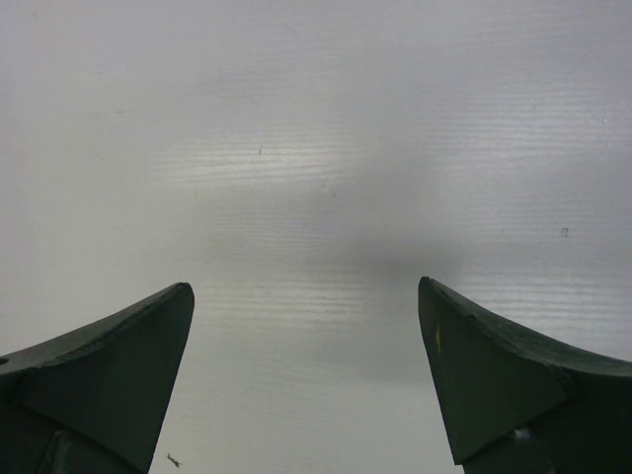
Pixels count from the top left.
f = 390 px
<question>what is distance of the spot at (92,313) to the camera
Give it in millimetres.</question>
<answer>The range from the camera to the spot at (92,313) is 268 millimetres.</answer>
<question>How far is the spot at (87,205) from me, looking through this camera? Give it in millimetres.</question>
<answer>The spot at (87,205) is at a depth of 256 millimetres.</answer>
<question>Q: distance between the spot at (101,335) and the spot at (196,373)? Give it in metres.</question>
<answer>The spot at (101,335) and the spot at (196,373) are 0.179 metres apart.</answer>
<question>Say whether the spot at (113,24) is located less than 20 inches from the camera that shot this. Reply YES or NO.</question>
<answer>YES</answer>
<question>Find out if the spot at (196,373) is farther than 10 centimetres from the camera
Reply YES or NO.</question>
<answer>YES</answer>
